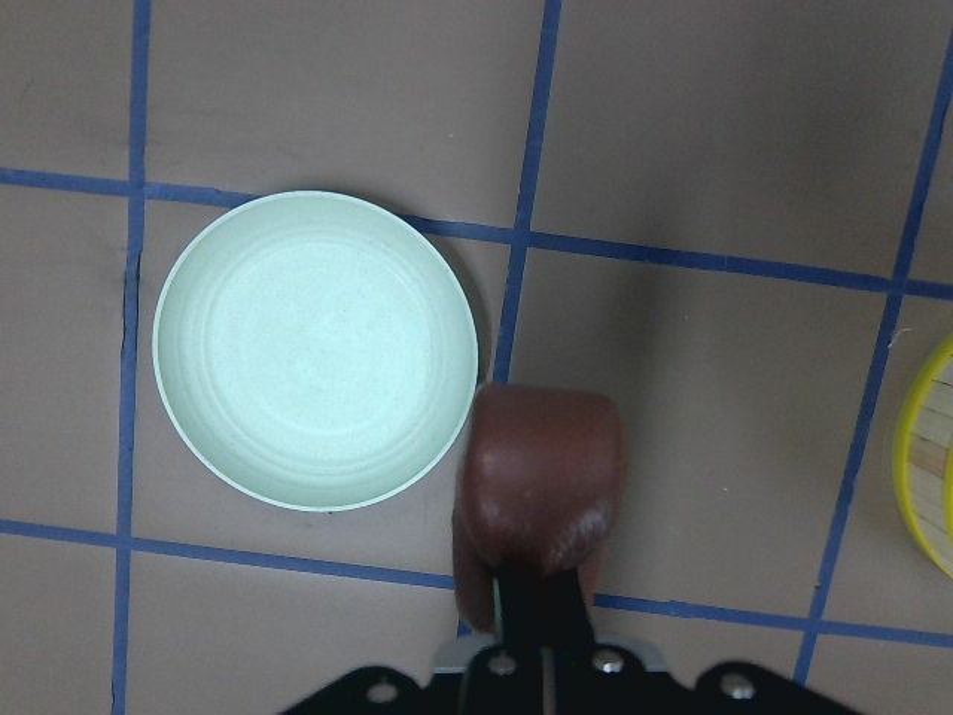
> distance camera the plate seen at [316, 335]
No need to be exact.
As far as I can tell, the plate seen at [316, 335] is 446mm from the camera.
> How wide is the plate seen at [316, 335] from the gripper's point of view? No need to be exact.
Side to side, the width of the plate seen at [316, 335] is about 201mm.
